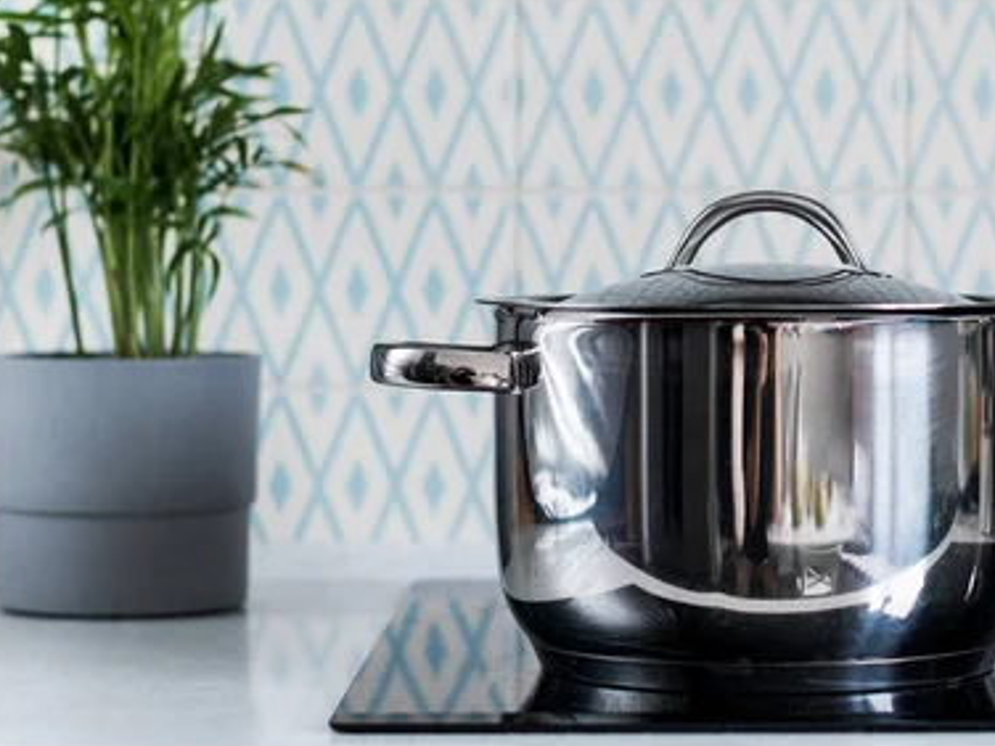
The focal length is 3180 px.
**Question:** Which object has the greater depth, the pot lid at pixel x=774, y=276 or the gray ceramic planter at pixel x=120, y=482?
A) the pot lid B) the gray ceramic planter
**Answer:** B)

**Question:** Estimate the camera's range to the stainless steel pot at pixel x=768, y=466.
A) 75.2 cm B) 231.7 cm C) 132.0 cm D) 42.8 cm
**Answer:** C)

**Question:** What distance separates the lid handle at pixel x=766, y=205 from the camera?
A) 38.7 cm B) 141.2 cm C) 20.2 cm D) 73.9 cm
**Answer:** B)

